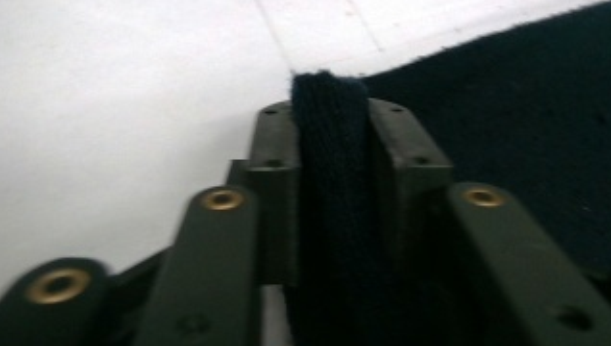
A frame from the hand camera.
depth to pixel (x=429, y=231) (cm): 8.3
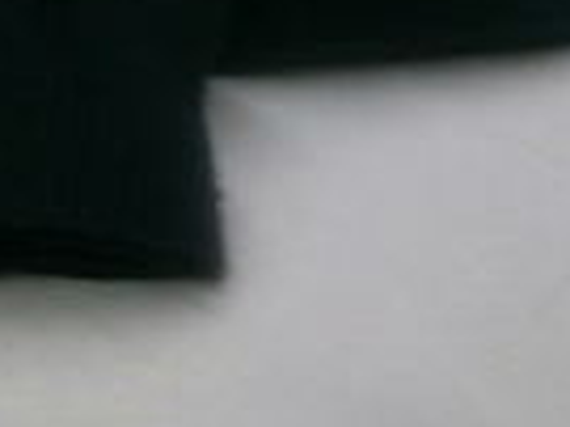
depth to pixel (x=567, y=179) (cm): 26.4
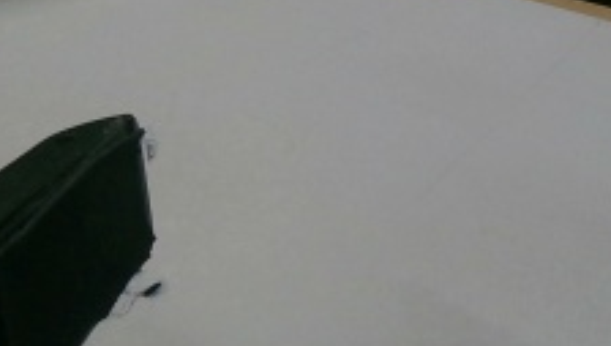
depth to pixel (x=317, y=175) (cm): 25.9
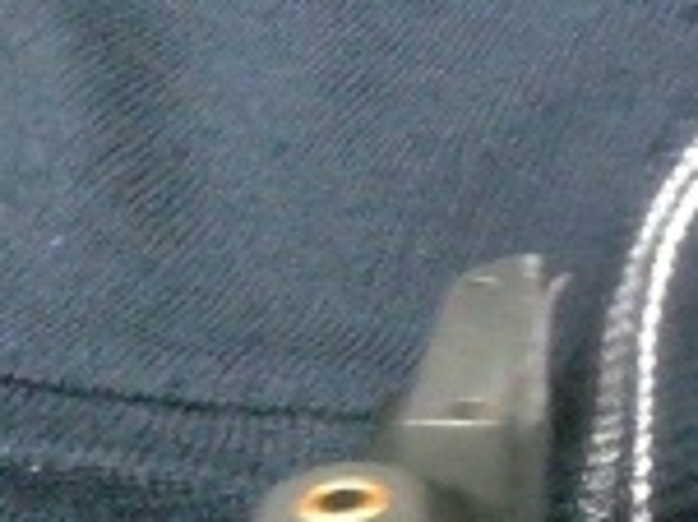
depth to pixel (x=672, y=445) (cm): 9.4
